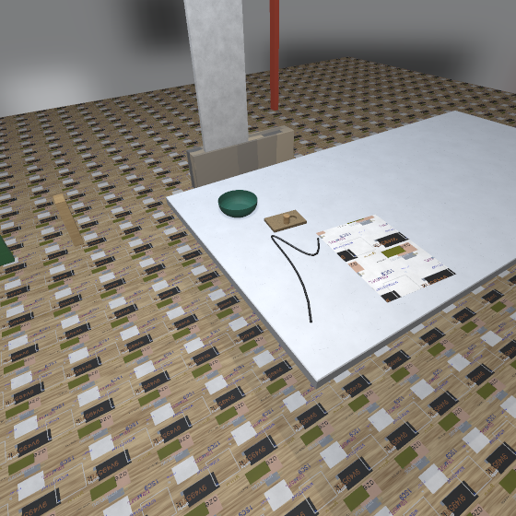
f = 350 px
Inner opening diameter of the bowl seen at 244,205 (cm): 11.7 cm
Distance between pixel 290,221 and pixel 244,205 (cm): 17.2 cm
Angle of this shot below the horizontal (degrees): 40°
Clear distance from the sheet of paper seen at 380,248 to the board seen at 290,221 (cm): 5.3 cm
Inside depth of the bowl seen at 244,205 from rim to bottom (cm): 3.9 cm
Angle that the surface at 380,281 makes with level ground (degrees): 0°
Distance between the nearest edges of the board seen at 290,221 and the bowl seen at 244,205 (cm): 3.9 cm
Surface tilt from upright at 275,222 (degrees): 89°
